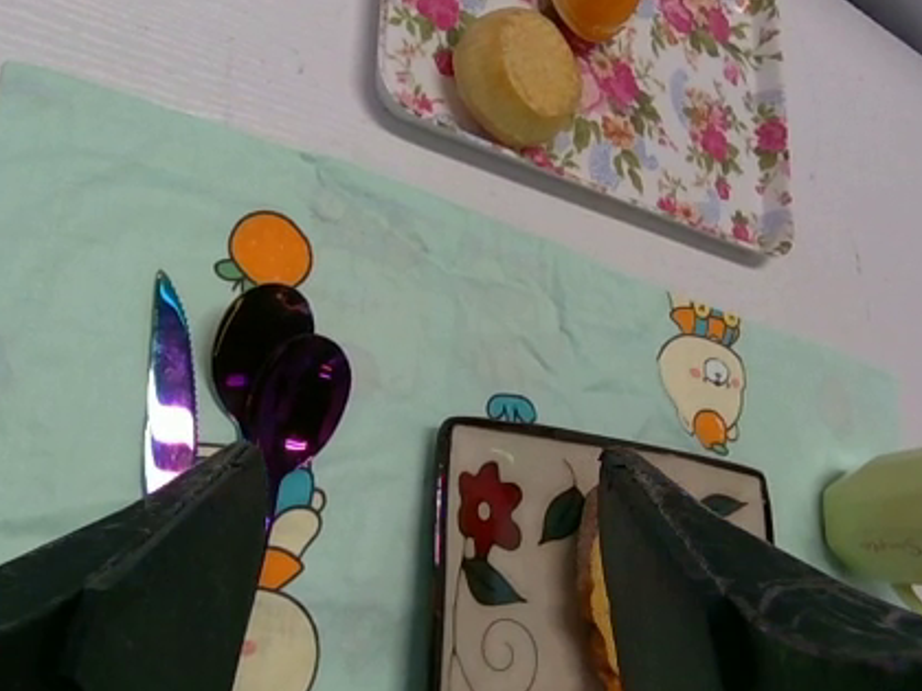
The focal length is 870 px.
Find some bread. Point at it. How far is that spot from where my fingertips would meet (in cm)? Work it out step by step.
Where the fingertips would meet: at (428, 465), depth ≈ 14.9 cm
Bread: at (512, 62), depth ≈ 39.8 cm
Ahead = object depth - fingertip depth = 39.8 - 14.9 = 24.9 cm
Right of the fingertips ≈ 3.0 cm
Down from the fingertips ≈ -15.8 cm
Total distance = sqrt(ahead^2 + right^2 + down^2) = sqrt(24.9^2 + 3.0^2 + (-15.8)^2) = 29.6 cm
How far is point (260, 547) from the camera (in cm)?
14.4
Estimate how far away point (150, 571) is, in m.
0.094
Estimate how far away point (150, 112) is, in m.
0.338
